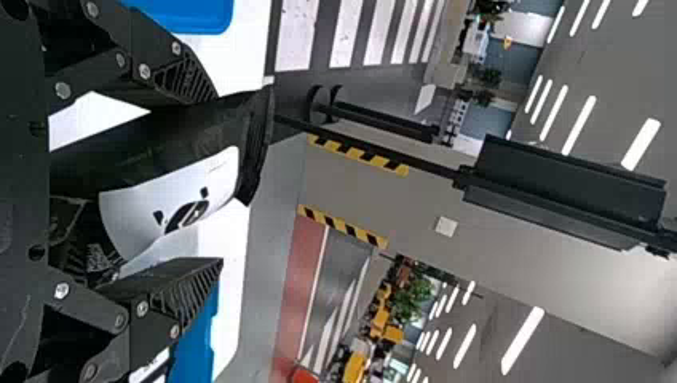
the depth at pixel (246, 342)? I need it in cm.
About 289 centimeters
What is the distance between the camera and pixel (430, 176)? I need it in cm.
About 232 centimeters
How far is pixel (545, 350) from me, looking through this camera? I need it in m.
About 3.73 meters
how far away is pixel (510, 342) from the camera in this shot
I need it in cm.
About 444 centimeters
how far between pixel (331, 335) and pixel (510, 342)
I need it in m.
About 2.85 meters
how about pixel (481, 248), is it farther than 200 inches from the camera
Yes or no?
No
